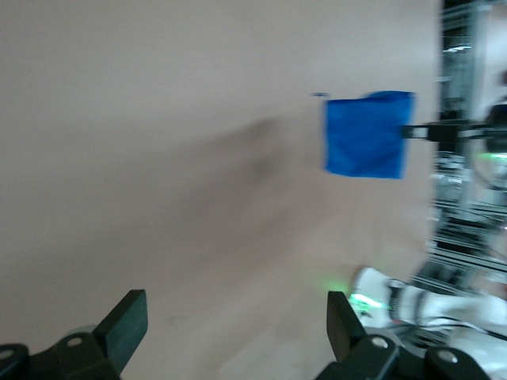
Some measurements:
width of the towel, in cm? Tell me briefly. 14.5cm, roughly.
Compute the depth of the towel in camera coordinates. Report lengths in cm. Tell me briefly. 53.4cm, roughly.
